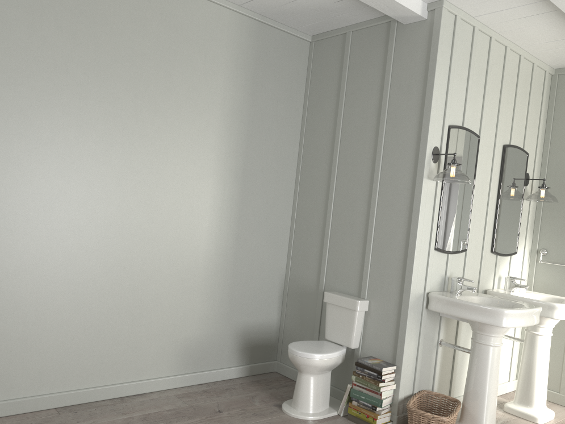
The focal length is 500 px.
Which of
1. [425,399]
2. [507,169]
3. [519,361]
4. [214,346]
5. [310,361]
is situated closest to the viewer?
[310,361]

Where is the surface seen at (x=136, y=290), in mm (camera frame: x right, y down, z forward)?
(-968, 518, 3263)

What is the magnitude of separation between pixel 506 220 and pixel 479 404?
1512mm

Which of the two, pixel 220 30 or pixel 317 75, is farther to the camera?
pixel 317 75

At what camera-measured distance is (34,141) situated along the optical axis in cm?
277

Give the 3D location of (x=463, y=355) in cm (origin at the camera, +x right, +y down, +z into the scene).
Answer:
(134, 107, 384)

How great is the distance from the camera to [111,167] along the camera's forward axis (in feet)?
10.1

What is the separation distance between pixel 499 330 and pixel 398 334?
61 centimetres

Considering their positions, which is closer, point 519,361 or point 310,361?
point 310,361

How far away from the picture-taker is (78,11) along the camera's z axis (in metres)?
2.89

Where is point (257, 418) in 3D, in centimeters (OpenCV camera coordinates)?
(-16, 132, 319)

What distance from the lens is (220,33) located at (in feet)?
11.7

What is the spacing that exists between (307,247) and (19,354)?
2177 mm

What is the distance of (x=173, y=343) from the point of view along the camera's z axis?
3485 mm

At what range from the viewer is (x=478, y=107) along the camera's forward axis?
12.2ft

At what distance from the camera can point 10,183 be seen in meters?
2.70

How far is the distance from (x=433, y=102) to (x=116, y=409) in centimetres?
279

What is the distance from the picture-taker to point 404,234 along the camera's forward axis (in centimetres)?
338

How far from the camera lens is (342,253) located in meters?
3.75

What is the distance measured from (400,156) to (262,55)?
4.29 feet

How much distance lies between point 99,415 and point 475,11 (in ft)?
11.5

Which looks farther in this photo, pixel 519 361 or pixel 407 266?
pixel 519 361

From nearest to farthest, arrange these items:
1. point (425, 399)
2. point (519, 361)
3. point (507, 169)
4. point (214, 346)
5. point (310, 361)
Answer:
point (310, 361) < point (425, 399) < point (214, 346) < point (507, 169) < point (519, 361)
